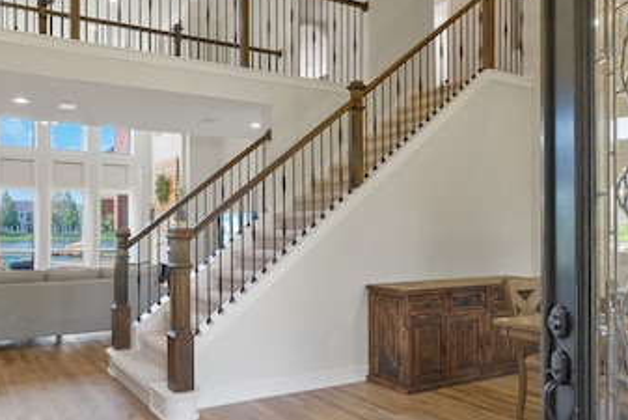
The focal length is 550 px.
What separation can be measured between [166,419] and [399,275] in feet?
8.20

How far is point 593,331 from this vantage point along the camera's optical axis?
1340 mm

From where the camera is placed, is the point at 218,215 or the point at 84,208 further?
the point at 84,208

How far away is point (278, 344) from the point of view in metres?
4.41

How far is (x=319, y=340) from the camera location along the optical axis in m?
4.62

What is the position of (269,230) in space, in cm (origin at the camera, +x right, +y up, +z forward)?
(-53, -24, 610)

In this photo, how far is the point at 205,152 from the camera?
10630 millimetres

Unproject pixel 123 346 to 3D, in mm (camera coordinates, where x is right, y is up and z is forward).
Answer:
(-1811, -1291, 4908)

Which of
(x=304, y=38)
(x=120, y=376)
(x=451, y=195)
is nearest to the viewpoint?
(x=120, y=376)

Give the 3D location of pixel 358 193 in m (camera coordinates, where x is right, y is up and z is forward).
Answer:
(0.36, 0.14, 4.97)

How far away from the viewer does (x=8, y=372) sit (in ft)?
15.2

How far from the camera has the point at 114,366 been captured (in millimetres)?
4613

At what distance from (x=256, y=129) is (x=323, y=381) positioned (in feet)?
13.2

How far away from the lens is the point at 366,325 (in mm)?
4927

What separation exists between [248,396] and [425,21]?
225 inches

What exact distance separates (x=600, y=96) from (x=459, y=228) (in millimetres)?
4348

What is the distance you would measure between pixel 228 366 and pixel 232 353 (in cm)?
10

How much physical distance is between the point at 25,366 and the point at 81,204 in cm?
749

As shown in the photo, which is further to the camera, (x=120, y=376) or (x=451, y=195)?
(x=451, y=195)

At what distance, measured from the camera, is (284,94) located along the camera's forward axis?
605cm

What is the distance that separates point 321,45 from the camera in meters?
8.00

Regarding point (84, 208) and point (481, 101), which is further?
point (84, 208)

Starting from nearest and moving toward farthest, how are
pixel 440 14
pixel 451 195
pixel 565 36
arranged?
pixel 565 36 < pixel 451 195 < pixel 440 14
